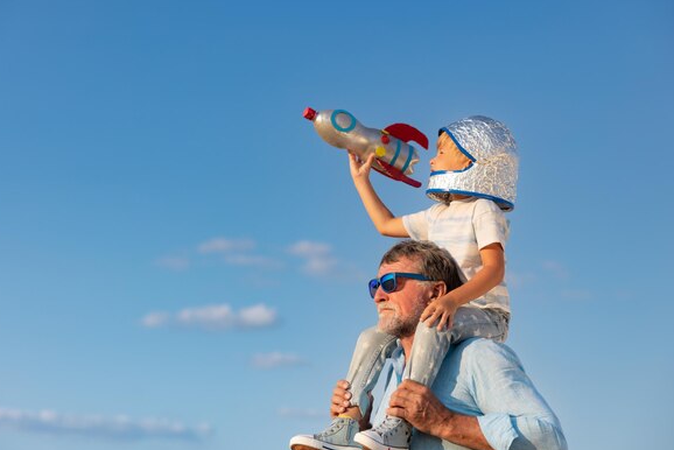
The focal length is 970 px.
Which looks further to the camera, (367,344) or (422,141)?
(422,141)

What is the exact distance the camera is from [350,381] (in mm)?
6664

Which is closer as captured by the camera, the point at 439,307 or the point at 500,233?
the point at 439,307

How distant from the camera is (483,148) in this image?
25.5ft

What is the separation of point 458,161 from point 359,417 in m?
2.38

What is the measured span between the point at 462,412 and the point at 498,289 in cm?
172

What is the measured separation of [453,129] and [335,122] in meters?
1.15

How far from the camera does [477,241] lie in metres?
7.38

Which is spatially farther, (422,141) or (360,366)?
(422,141)

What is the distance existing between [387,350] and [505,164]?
2.00 meters

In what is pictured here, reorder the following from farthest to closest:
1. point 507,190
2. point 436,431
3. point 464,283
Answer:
point 507,190 → point 464,283 → point 436,431

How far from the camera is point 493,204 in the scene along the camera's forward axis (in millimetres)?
7577

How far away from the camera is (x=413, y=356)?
5948mm

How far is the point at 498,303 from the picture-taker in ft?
23.4

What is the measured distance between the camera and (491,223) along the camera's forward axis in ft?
24.1

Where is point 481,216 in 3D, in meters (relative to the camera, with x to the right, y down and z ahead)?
(1.10, -0.07, 7.42)

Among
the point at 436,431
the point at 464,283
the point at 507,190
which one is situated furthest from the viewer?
the point at 507,190

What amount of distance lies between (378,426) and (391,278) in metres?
0.97

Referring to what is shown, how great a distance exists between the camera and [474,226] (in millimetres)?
7451

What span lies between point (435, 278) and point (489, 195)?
64.0 inches

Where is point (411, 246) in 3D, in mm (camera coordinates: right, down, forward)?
(483, 141, 6325)

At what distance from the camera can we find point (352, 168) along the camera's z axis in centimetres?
879

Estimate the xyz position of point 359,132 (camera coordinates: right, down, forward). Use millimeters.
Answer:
(202, -823, 8602)
